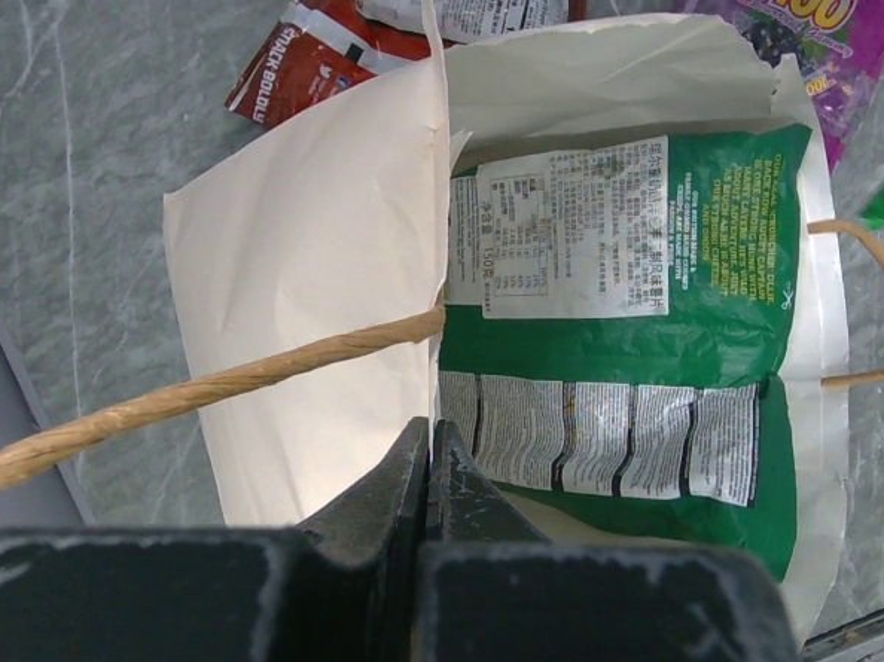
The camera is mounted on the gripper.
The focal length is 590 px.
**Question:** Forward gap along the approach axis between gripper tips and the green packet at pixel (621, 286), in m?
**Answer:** 0.114

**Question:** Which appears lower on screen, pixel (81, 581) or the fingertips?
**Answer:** pixel (81, 581)

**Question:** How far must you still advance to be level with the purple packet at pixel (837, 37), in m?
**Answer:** 0.320

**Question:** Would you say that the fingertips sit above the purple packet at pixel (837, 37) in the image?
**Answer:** no

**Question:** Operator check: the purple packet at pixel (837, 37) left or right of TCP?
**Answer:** right

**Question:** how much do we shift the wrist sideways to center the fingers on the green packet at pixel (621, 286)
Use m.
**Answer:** right: 0.070

